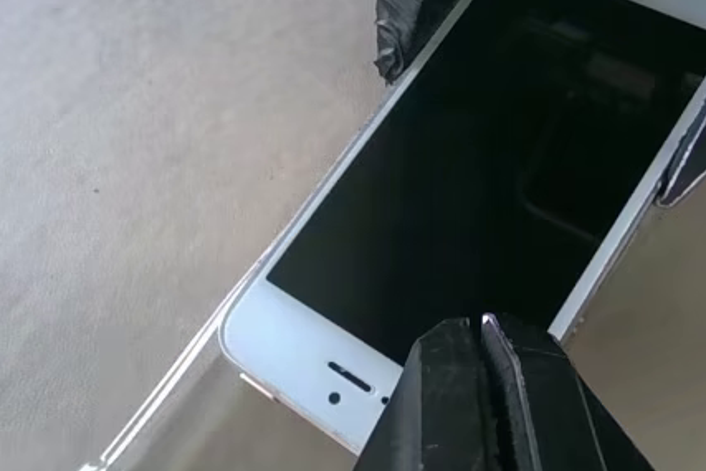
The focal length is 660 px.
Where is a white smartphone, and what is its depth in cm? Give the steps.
Position in the image: (491, 190)
Edges: (388, 94), (609, 262)
Size in the image = sqrt((609 - 388)^2 + (262 - 94)^2) = 278 px
Real size: about 5.7 cm
Depth = focal length * real size / size in the image = 660 * 5.7 / 278 = 13.5 cm
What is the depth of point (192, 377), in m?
0.13
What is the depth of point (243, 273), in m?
0.14
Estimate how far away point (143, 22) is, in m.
0.17
